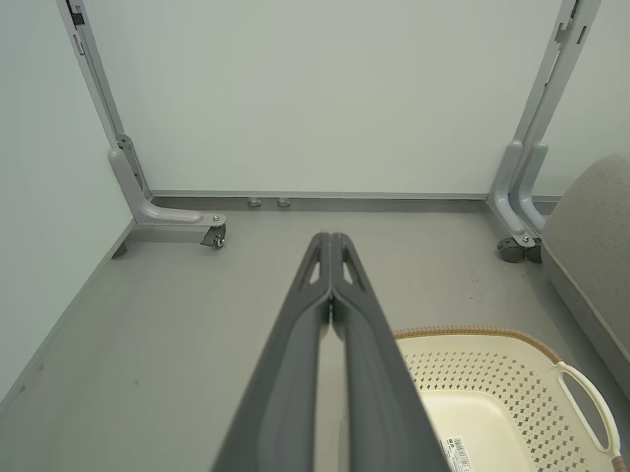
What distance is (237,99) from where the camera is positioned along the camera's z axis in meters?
0.717

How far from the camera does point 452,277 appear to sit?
29.49 inches

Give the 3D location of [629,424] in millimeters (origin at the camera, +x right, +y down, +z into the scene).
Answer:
(523, 315, 502)

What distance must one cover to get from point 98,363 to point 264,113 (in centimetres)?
61.0

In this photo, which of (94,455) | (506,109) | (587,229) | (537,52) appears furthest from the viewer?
(506,109)

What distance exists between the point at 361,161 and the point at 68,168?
24.30 inches

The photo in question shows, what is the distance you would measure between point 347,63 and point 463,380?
2.128 ft

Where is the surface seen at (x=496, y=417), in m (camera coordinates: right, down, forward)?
(0.292, 0.292, 0.510)

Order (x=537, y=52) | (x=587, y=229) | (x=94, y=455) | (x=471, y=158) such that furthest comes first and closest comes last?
(x=471, y=158) > (x=537, y=52) > (x=587, y=229) > (x=94, y=455)

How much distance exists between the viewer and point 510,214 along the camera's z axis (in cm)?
81.4

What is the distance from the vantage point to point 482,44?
64.8cm

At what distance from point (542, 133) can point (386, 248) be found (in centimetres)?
48.1

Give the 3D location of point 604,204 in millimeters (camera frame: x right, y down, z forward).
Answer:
(500, -55, 527)

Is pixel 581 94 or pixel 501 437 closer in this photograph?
pixel 501 437

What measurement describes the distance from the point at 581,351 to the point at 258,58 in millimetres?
879

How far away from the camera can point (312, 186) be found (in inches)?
34.13

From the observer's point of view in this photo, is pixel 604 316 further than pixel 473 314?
No

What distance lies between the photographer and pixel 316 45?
648 mm

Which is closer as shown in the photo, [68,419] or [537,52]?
[68,419]

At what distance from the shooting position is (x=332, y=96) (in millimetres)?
714

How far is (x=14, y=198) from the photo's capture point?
0.456 m

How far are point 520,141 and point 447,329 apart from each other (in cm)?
59.2

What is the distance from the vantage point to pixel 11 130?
1.445 feet
